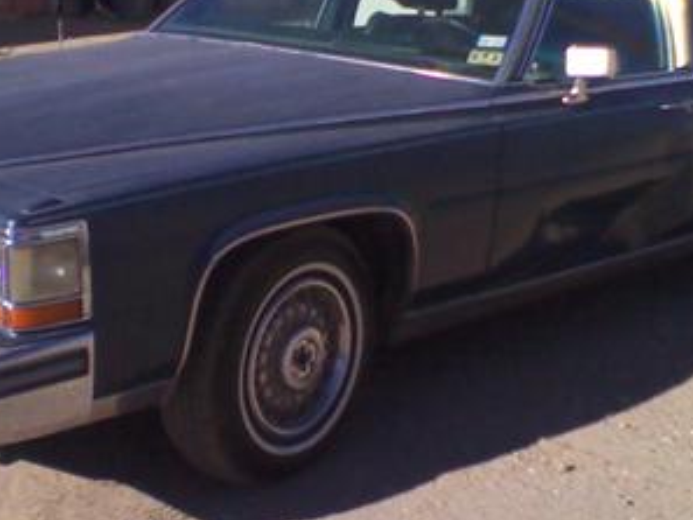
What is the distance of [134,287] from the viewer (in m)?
3.65

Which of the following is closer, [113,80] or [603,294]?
[113,80]

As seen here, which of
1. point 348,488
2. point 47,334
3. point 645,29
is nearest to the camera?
point 47,334

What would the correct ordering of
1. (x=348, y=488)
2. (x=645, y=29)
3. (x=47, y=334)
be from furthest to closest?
(x=645, y=29)
(x=348, y=488)
(x=47, y=334)

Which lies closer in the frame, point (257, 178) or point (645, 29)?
point (257, 178)

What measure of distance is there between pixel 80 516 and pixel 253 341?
0.72 meters

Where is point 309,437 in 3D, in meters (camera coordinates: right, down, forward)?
(-0.11, 0.51, 4.35)

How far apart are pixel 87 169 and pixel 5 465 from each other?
4.07 feet

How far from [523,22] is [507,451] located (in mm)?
1405

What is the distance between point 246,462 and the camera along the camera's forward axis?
417 centimetres

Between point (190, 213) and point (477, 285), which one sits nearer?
point (190, 213)

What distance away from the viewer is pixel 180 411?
3999mm

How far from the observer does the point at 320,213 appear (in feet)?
13.3

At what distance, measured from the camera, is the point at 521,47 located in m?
4.84

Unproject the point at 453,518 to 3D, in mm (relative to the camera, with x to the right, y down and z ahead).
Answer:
(296, 711, 4154)

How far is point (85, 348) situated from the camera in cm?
358

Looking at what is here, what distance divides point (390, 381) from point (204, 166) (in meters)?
1.57

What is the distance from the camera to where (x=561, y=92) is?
4880 millimetres

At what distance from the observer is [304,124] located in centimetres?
424

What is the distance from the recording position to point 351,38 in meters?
5.10

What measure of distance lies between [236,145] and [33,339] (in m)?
0.84

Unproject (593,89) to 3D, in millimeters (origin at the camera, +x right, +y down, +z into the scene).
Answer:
(834, -574, 4982)

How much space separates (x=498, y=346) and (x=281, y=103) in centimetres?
157
